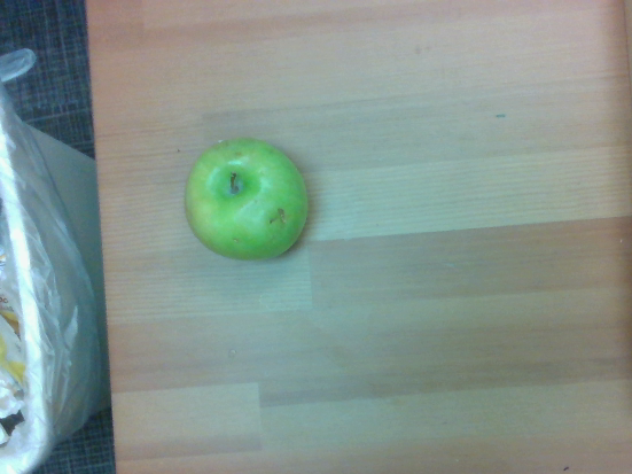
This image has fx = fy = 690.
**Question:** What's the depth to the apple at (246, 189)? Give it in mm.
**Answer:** Looks like 379 millimeters.

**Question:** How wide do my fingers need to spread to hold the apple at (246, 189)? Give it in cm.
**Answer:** 6.7 centimeters

